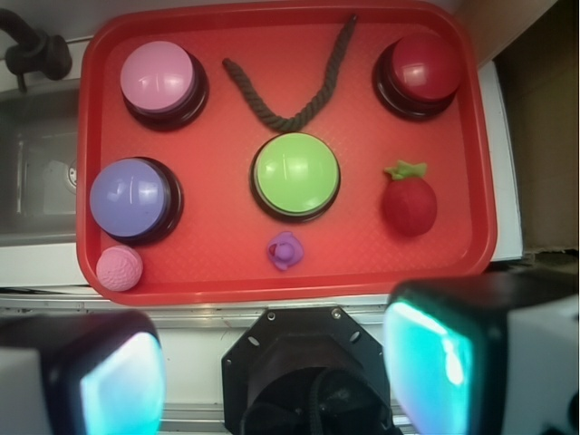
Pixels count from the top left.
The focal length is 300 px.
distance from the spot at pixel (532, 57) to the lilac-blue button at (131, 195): 428 millimeters
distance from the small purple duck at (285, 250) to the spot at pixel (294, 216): 34 millimeters
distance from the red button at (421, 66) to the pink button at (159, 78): 251 millimeters
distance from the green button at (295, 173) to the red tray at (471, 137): 193 millimeters
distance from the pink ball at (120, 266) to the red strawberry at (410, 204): 275 millimeters
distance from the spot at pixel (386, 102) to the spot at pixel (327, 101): 60 millimeters
